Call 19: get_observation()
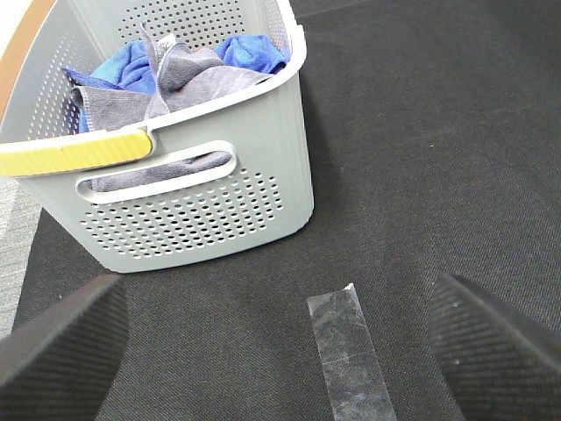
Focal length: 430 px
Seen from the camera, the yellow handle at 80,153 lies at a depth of twenty-nine centimetres.
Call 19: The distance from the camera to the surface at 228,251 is forty-two centimetres.
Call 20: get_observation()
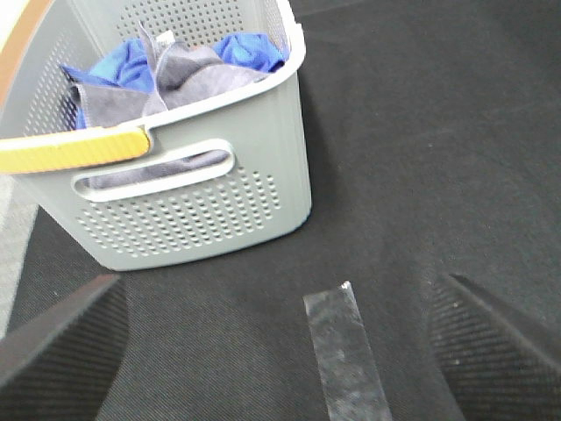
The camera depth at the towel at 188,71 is forty-six centimetres.
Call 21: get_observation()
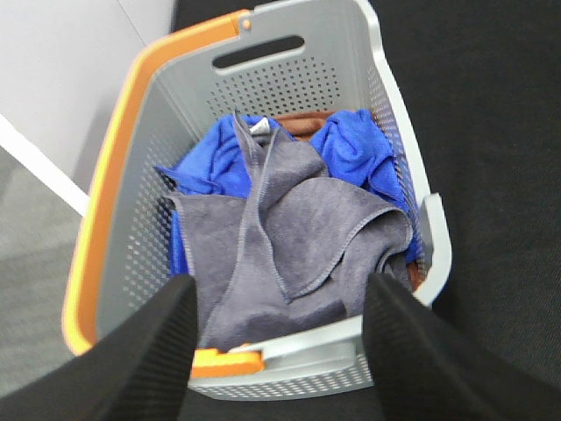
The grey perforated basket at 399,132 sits thirty-six centimetres from the camera.
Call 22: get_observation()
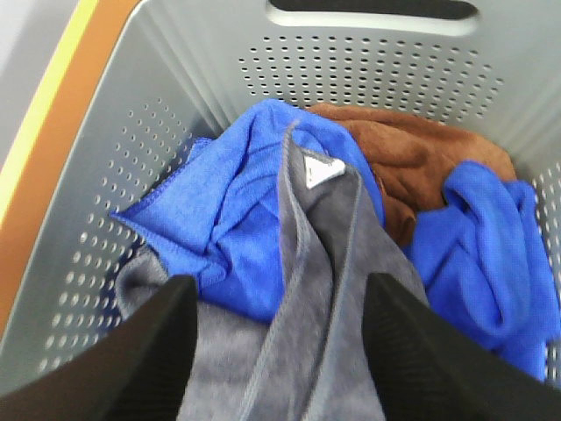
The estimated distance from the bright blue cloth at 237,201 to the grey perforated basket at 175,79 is nine centimetres.
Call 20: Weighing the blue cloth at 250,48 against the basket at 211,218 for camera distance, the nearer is the basket.
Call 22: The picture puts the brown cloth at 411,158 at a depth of thirty-one centimetres.
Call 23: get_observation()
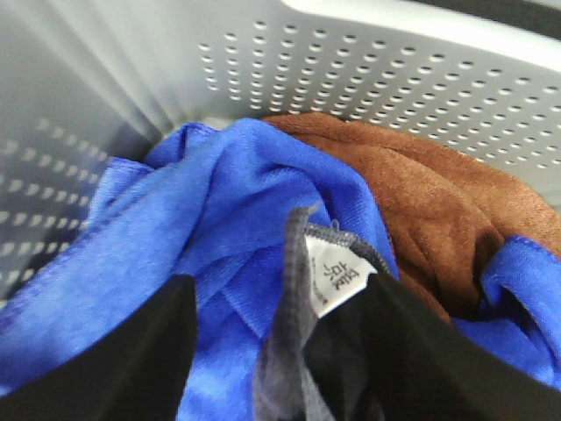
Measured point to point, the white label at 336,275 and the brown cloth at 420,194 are nine centimetres apart.
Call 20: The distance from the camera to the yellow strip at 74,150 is twenty-nine centimetres.
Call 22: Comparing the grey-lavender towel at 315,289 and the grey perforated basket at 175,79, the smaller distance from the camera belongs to the grey-lavender towel.
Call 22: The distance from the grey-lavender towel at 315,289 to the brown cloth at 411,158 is fourteen centimetres.
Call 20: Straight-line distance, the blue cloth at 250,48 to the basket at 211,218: twenty-three centimetres.
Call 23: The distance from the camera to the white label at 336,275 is fifteen centimetres.
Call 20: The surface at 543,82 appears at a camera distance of fifty-two centimetres.
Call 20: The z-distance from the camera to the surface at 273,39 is fifty-four centimetres.
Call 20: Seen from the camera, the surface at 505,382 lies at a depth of nine centimetres.
